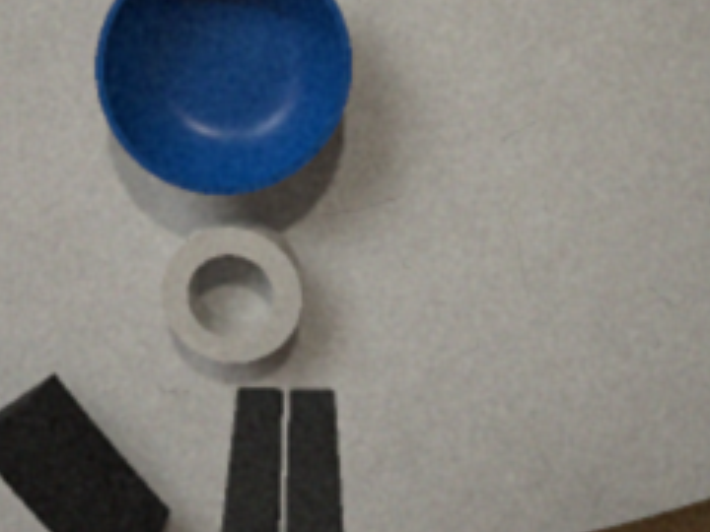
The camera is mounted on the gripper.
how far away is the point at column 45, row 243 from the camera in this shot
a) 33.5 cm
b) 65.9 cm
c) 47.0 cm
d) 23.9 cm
d
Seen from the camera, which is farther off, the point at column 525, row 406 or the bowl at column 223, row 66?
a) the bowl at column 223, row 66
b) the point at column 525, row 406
b
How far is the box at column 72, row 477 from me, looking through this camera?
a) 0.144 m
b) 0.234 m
b
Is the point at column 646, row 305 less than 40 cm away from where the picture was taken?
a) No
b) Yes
b
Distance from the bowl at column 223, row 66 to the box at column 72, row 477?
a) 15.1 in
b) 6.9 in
b
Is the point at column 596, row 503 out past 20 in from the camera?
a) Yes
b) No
b
